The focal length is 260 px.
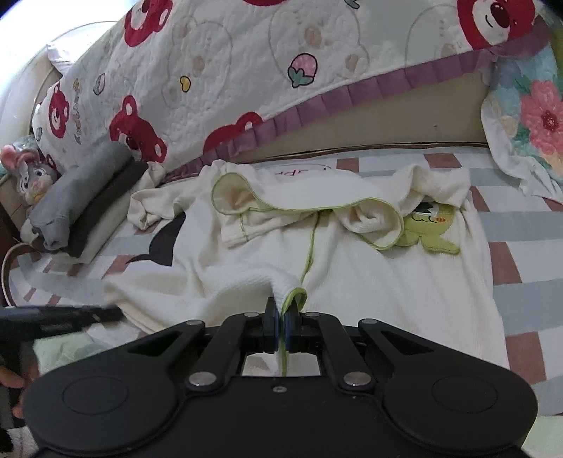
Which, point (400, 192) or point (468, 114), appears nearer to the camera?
point (400, 192)

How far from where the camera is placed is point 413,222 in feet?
0.95

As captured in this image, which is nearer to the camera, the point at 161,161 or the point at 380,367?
the point at 380,367

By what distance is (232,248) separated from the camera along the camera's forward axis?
371 mm

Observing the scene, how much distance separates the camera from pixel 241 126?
0.57 meters

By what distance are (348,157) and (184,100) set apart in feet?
1.36

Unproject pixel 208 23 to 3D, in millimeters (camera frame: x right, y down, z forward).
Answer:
(-145, -467, 417)

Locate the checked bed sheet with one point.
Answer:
(510, 268)

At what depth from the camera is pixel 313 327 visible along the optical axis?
9.4 centimetres

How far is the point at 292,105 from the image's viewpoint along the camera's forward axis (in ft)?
1.64

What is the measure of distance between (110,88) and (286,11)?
0.55 meters

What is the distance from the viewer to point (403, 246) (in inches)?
10.88

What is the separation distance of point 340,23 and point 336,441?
558mm

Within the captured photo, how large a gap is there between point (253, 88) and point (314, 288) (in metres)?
0.45

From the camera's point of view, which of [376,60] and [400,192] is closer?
[400,192]

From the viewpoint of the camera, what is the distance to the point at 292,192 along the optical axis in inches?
14.64

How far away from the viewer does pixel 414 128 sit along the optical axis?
0.45 m

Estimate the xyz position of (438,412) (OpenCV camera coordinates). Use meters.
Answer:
(0.034, 0.037, 0.037)
